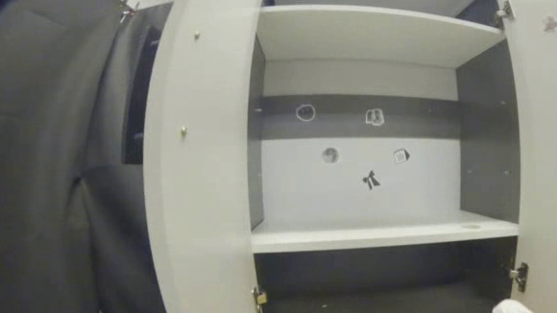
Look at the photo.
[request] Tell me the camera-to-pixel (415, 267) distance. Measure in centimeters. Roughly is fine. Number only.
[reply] 64
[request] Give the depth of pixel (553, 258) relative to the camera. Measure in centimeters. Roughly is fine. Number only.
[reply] 29
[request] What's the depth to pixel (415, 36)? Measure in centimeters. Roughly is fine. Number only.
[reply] 56
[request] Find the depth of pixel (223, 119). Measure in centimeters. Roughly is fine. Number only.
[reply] 36
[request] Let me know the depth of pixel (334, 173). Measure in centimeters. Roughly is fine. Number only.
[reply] 69
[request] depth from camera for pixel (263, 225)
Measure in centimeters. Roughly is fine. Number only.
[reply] 62
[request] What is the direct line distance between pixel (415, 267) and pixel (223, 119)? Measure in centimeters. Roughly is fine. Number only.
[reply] 60
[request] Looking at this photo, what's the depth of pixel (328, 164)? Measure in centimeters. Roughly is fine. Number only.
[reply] 69
